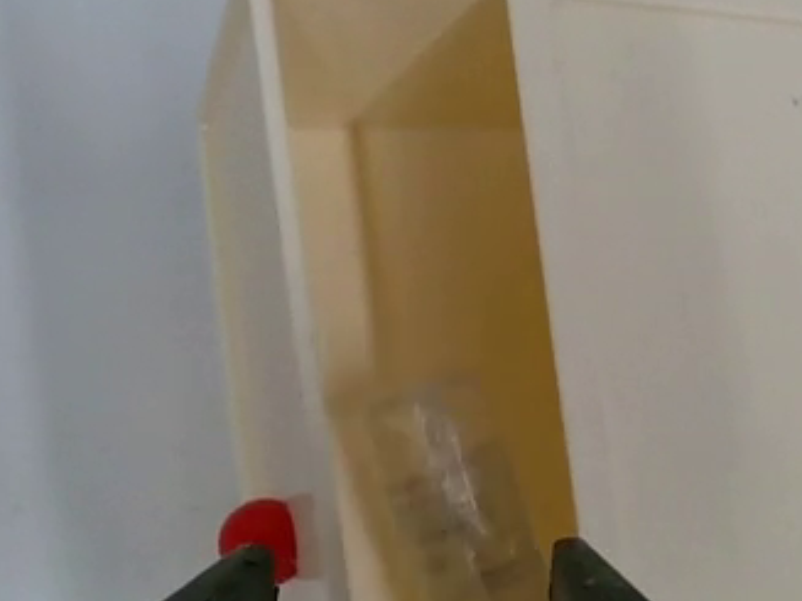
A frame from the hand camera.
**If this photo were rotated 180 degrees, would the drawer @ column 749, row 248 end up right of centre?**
no

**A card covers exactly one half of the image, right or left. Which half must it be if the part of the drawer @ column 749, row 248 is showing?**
left

